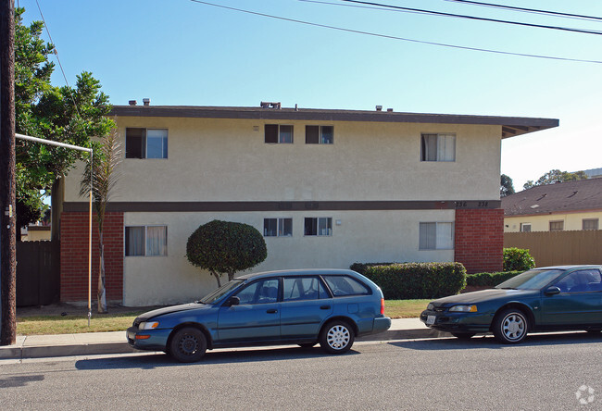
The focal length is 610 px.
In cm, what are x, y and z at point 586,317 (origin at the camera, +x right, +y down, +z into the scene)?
(544, 214, 1166)

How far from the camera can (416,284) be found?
1841 centimetres

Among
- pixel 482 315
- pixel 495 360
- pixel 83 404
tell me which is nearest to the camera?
pixel 83 404

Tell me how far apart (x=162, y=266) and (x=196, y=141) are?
388cm

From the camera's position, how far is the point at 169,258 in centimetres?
1822

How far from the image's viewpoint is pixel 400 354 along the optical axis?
33.7ft

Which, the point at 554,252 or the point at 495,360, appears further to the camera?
the point at 554,252

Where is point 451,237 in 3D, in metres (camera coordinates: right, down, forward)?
(4.99, 1.06, 20.34)

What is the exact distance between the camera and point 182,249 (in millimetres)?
18281

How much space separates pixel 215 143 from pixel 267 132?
166 centimetres

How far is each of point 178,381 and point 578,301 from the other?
306 inches

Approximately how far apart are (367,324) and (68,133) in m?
8.95

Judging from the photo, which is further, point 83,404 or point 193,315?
point 193,315

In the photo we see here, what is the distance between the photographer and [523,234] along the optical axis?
28828 millimetres

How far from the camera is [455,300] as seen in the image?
11672 millimetres

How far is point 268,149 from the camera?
62.4 ft

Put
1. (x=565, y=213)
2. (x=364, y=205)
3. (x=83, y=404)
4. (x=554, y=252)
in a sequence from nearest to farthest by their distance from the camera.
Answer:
(x=83, y=404) → (x=364, y=205) → (x=554, y=252) → (x=565, y=213)

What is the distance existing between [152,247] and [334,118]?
667 centimetres

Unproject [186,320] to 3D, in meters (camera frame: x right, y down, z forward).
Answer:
(-1.81, 1.83, 9.71)

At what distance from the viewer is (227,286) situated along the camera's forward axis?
1086 centimetres

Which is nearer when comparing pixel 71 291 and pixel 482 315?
pixel 482 315

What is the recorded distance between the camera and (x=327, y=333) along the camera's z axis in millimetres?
10344

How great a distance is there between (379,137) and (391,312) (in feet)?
23.1
